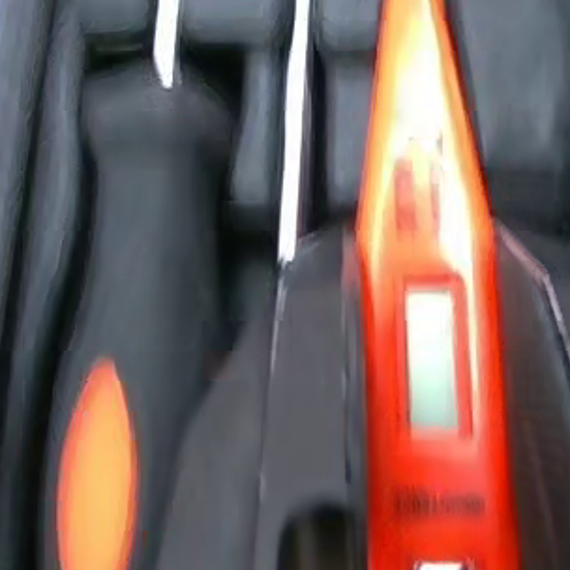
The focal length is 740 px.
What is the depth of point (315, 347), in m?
0.067
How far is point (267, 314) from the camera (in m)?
0.073
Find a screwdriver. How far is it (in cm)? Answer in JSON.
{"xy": [443, 552], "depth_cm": 7.6}
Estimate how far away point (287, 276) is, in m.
0.078
